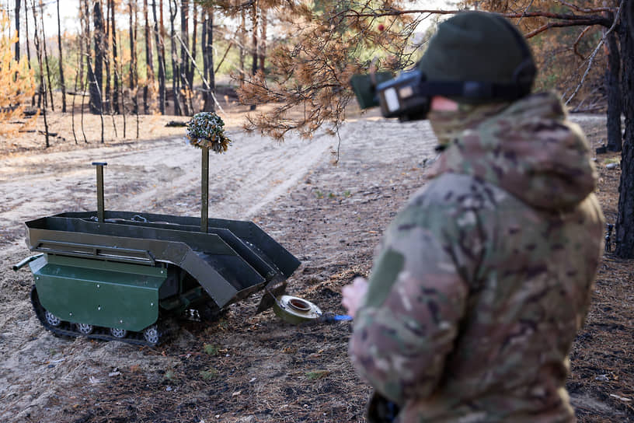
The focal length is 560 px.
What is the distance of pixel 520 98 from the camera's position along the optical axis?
142 centimetres

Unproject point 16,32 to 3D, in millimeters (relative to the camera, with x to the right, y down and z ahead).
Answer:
(-7678, -4579, 14375)

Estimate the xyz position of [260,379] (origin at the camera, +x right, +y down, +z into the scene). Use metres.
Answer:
(-0.46, 1.36, 4.56)

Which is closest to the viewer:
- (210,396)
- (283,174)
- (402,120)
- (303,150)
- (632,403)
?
(402,120)

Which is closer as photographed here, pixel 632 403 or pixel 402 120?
pixel 402 120

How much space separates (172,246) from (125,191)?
313 inches

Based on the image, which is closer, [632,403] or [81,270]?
[632,403]

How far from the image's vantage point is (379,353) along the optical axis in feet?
4.24

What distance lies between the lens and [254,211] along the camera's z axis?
11211 millimetres

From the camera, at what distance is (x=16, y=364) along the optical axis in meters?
5.11

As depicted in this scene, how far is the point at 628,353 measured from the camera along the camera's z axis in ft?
14.4

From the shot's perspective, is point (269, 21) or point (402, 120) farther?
point (269, 21)

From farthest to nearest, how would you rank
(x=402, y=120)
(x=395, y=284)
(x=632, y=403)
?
(x=632, y=403) → (x=402, y=120) → (x=395, y=284)

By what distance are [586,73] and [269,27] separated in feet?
12.7

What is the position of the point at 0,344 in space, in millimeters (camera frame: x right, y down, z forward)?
(-3062, 1289, 5438)

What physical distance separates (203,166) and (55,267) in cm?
183

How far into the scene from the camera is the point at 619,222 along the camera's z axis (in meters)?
6.79

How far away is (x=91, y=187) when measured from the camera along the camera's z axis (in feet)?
40.4

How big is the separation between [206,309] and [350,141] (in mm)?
16485

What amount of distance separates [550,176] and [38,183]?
12.9 meters

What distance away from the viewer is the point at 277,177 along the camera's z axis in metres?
14.7

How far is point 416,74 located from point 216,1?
4.30m

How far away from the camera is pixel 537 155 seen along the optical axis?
131cm
